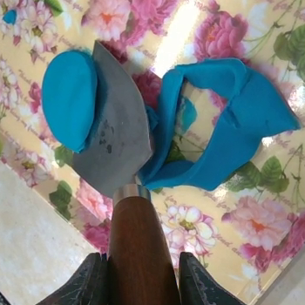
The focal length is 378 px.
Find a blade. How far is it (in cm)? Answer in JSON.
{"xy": [118, 140], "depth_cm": 23.2}
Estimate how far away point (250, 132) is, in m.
0.185
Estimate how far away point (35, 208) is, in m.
0.331
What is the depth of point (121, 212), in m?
0.168
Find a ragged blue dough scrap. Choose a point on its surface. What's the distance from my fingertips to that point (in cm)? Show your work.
Where the fingertips would meet: at (146, 260), depth: about 14.9 cm
Ragged blue dough scrap: at (226, 118), depth: about 18.2 cm
Forward = object depth - fingertip depth = 18.2 - 14.9 = 3.3 cm
Right of the fingertips: about 3.8 cm
Down from the fingertips: about -6.4 cm
Total distance = sqrt(forward^2 + right^2 + down^2) = sqrt(3.3^2 + 3.8^2 + (-6.4)^2) = 8.1 cm
